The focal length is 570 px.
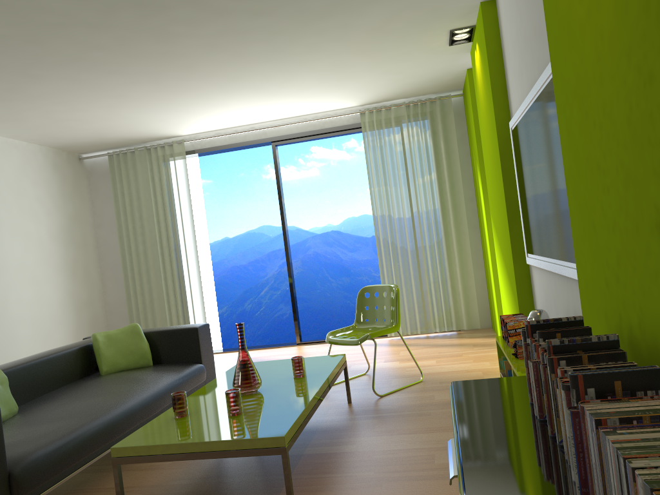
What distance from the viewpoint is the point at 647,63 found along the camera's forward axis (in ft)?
4.08

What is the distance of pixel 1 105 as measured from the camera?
480cm

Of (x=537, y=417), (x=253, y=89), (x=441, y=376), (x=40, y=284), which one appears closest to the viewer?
(x=537, y=417)

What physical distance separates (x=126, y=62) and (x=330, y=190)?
885cm

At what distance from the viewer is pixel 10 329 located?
5.59m

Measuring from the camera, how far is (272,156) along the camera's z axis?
509 inches

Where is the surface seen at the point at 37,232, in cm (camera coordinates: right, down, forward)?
(-314, -16, 613)

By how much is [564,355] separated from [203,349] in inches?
141

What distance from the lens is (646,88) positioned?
1.26 metres

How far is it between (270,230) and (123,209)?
239 inches

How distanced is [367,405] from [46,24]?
314cm

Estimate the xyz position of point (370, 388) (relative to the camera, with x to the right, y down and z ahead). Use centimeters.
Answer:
(31, 108, 437)

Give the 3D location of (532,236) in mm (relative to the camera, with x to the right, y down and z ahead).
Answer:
(1207, -67, 3415)

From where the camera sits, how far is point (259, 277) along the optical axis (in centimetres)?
1287

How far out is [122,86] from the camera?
469 cm

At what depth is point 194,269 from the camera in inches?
268

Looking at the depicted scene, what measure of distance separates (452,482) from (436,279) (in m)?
3.88

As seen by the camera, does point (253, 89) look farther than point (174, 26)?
Yes

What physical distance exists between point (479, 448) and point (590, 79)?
1.09 meters

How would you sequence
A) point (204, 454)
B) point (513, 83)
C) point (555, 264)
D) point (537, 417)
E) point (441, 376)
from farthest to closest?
1. point (441, 376)
2. point (513, 83)
3. point (555, 264)
4. point (204, 454)
5. point (537, 417)

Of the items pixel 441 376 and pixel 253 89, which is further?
pixel 253 89

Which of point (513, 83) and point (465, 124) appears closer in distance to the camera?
point (513, 83)

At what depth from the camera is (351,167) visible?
12.8 metres
